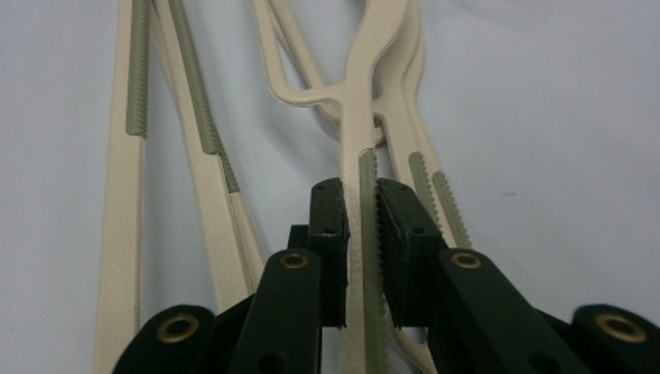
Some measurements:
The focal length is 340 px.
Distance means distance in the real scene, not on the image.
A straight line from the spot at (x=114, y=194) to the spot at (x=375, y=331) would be 8.2 cm long.
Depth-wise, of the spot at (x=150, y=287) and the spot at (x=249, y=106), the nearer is the spot at (x=150, y=287).
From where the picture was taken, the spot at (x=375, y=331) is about 7.7 cm away.
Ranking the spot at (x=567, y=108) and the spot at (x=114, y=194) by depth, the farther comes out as the spot at (x=567, y=108).
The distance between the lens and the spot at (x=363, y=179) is 9.3 cm.
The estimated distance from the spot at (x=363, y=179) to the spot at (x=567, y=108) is 11.3 cm.
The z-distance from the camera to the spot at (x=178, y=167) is 13.6 cm.
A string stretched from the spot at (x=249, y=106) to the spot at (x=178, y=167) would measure 4.0 cm.
